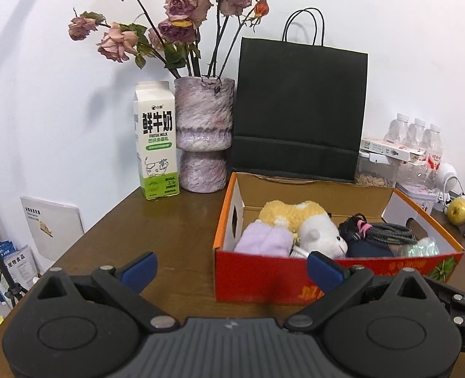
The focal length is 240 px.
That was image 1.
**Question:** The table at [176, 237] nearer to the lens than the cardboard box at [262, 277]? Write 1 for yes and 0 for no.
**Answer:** 0

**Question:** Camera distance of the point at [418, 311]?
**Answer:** 49 mm.

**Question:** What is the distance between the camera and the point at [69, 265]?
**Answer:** 255 mm.

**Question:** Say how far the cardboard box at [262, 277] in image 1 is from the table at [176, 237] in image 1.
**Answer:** 175 mm.

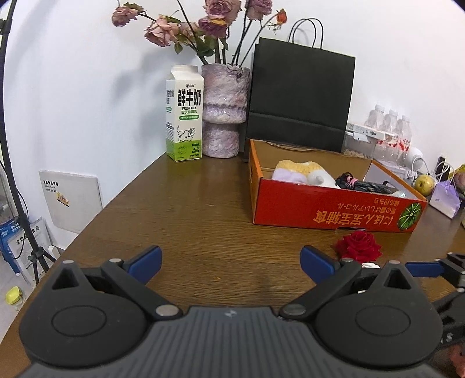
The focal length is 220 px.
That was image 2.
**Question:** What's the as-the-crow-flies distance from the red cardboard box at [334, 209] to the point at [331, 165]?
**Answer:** 243 mm.

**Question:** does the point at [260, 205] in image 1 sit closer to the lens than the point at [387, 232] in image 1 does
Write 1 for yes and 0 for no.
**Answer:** 0

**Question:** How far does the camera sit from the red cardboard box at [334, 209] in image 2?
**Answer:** 288 mm.

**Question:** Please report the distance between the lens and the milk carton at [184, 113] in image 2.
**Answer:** 472 mm.

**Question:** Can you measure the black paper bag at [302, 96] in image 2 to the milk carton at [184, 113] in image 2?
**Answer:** 289 mm.

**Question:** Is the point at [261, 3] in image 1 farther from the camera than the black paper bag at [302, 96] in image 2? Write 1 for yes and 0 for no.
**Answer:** 0

